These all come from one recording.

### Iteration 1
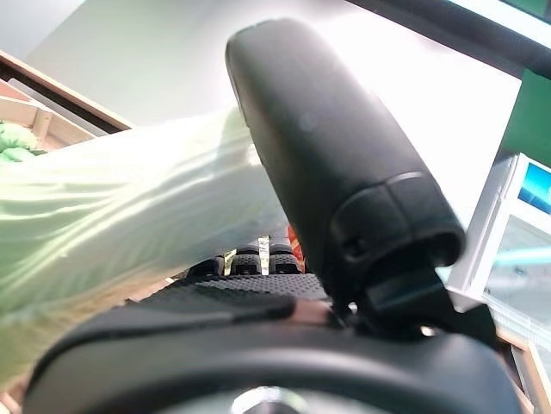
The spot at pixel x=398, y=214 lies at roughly 5 cm from the camera.
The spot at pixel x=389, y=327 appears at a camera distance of 6 cm.

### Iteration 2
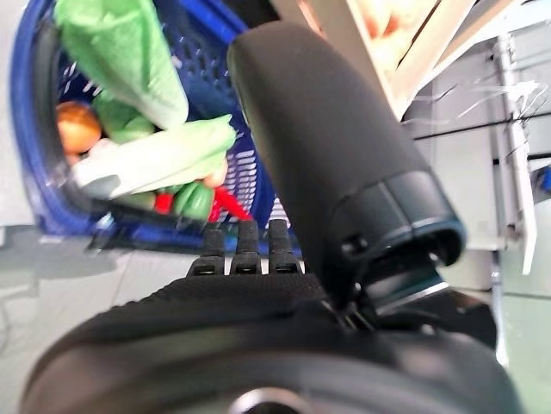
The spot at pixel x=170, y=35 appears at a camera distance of 36 cm.
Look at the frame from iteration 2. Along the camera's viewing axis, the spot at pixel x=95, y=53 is 25 cm out.
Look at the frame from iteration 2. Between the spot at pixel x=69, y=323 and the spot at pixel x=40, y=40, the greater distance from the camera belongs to the spot at pixel x=69, y=323.
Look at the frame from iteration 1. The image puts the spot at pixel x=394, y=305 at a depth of 5 cm.
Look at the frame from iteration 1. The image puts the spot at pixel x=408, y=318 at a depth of 6 cm.
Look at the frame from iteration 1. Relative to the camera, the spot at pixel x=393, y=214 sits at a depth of 5 cm.
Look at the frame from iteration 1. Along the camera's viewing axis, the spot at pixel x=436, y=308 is 6 cm out.
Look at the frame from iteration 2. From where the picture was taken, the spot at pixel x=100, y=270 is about 50 cm away.
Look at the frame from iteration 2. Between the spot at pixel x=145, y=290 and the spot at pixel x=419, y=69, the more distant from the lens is the spot at pixel x=145, y=290.
